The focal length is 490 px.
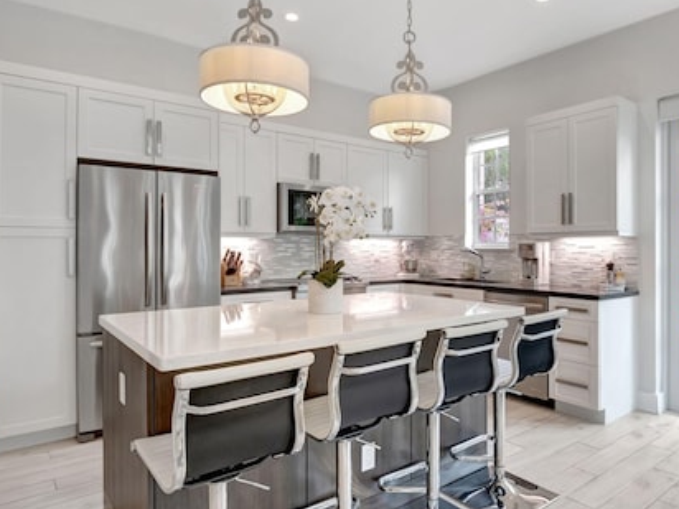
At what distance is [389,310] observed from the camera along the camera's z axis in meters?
2.65

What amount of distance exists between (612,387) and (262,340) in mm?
3027

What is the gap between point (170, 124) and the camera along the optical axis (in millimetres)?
3930

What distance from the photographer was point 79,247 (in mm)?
3514

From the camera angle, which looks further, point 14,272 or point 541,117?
point 541,117

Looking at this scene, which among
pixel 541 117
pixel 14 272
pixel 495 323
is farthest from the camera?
pixel 541 117

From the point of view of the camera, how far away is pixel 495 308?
8.76 feet

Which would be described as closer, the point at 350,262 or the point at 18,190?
the point at 18,190

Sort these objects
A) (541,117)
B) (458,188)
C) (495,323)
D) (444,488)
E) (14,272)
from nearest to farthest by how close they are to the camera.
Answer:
(495,323) → (444,488) → (14,272) → (541,117) → (458,188)

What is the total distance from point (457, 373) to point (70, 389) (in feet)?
9.21

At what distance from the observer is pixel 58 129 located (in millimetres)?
3504

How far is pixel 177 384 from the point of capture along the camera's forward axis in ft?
4.59

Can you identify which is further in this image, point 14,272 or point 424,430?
point 14,272

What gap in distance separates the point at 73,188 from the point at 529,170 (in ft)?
12.0

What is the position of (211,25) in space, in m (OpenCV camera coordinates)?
(-1.03, -1.88, 4.15)

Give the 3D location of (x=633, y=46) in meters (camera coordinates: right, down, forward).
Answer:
(2.43, -1.71, 3.86)

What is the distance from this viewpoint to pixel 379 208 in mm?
5456

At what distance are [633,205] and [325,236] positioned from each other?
2.82 meters

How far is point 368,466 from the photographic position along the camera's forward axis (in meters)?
2.52

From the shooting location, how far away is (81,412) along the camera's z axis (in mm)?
3556

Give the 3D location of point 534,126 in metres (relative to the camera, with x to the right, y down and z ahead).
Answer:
(1.76, -1.15, 4.29)

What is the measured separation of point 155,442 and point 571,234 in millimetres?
3534

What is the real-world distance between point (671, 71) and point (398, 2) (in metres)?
2.19
